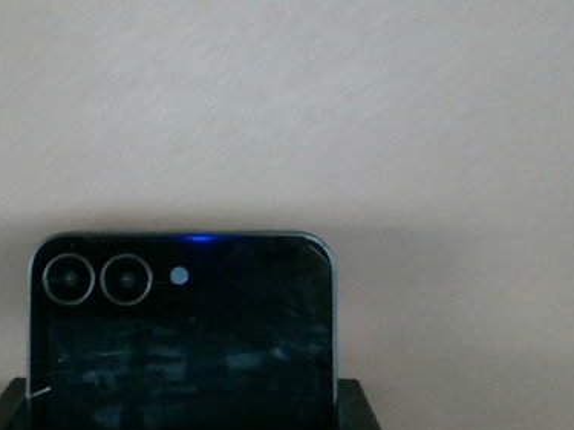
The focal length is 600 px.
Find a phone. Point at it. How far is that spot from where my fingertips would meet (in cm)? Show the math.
Where the fingertips would meet: at (184, 400), depth: about 16.4 cm
Phone: at (181, 349), depth: about 14.1 cm
Forward = object depth - fingertip depth = 14.1 - 16.4 = -2.3 cm
Right of the fingertips: about 0.1 cm
Down from the fingertips: about -2.1 cm
Total distance = sqrt(forward^2 + right^2 + down^2) = sqrt((-2.3)^2 + 0.1^2 + (-2.1)^2) = 3.1 cm
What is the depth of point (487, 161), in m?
0.189
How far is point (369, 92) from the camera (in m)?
0.187
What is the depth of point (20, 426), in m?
0.137
